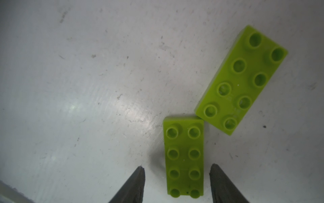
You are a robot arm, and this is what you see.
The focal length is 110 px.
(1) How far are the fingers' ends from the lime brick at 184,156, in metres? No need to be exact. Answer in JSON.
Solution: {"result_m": 0.02}
